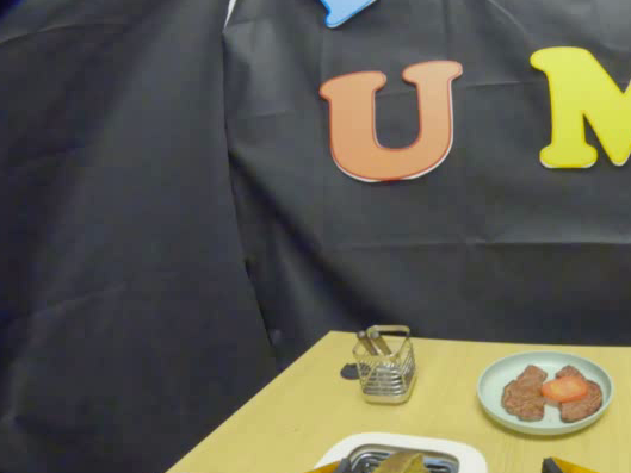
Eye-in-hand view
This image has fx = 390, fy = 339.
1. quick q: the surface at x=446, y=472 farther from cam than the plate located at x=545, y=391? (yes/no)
no
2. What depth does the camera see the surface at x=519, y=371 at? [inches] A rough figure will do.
20 in, roughly.
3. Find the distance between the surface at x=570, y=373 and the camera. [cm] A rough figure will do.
45 cm or so.
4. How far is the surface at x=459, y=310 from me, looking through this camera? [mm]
Around 772 mm.
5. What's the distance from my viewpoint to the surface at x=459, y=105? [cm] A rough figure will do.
I'd say 73 cm.
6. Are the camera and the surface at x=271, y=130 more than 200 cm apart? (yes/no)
no
